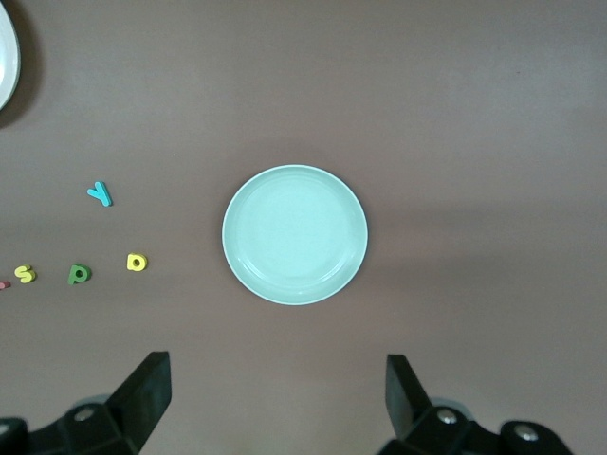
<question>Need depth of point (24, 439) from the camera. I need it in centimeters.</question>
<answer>Approximately 10 centimeters.</answer>
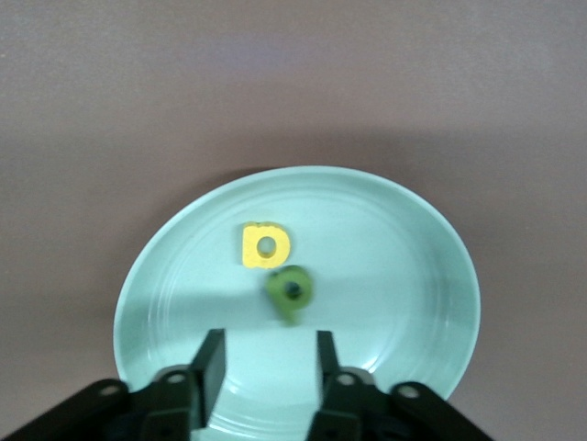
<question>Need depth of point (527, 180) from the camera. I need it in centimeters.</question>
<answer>Approximately 21 centimeters.</answer>
